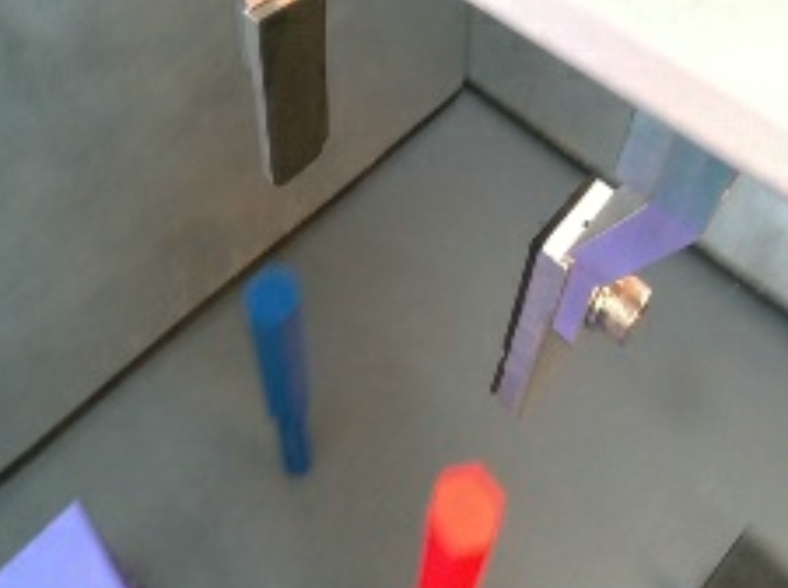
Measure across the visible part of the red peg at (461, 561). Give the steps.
Physical size ~ 1.9 cm
Edges: (425, 552), (483, 567)
Size in the image = sqrt((483 - 425)**2 + (567 - 552)**2) = 60 px
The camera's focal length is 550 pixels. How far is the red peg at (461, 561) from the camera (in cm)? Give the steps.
Distance = focal length * physical size / size in the image = 550 * 1.9 / 60 = 17.4 cm
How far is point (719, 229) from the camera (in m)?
0.347
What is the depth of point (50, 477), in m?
0.290
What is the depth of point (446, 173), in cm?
39.9
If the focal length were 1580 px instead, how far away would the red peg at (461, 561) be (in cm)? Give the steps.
Distance = focal length * physical size / size in the image = 1580 * 1.9 / 60 = 50.0 cm
